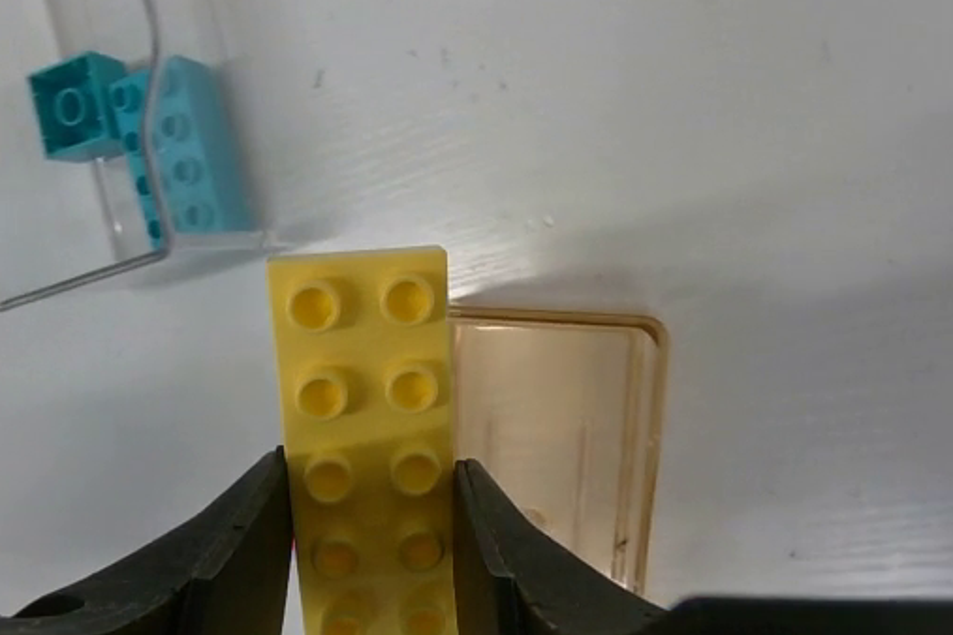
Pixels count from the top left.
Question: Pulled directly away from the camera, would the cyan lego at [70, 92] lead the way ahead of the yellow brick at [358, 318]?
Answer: yes

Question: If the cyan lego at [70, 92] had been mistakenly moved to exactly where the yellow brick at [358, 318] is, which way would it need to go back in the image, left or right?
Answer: left

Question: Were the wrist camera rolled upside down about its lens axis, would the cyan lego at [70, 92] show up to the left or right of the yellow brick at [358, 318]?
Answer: right

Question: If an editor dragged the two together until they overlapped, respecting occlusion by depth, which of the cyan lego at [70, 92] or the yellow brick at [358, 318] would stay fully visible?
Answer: the yellow brick

